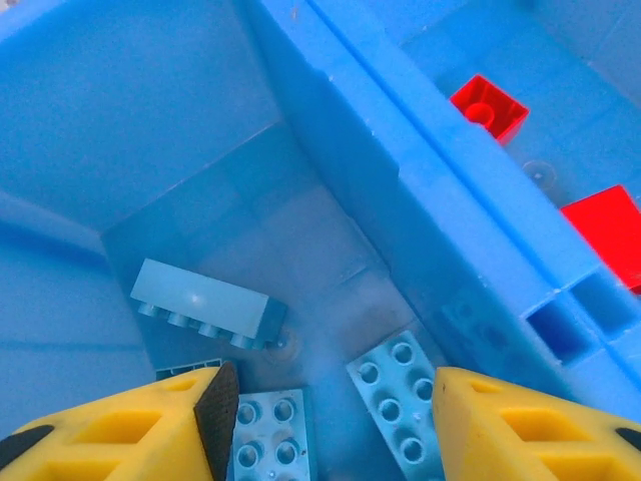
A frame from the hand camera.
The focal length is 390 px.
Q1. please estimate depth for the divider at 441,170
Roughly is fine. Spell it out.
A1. Three inches

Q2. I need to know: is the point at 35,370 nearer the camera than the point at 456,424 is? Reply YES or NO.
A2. NO

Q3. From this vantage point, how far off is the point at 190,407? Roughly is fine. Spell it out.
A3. Three inches

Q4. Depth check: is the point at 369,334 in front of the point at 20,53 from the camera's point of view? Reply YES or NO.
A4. NO

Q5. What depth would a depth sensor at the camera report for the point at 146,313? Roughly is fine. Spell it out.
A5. Seven inches

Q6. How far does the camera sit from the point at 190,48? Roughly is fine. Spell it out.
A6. Six inches

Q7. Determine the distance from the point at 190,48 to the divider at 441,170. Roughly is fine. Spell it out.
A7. Five inches

